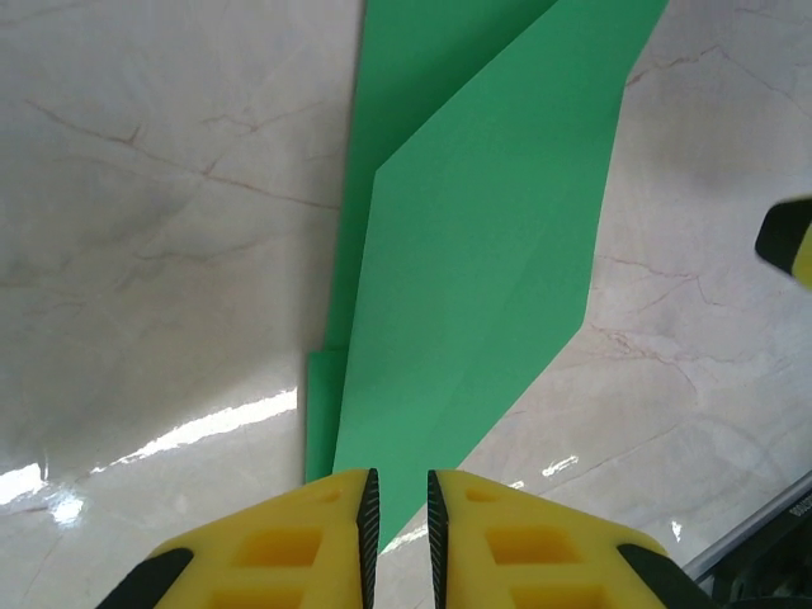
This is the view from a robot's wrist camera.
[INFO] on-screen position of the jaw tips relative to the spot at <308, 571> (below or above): above
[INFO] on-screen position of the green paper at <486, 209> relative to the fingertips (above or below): above
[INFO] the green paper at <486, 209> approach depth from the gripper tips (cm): 5.1
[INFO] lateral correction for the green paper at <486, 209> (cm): 2.1 to the right
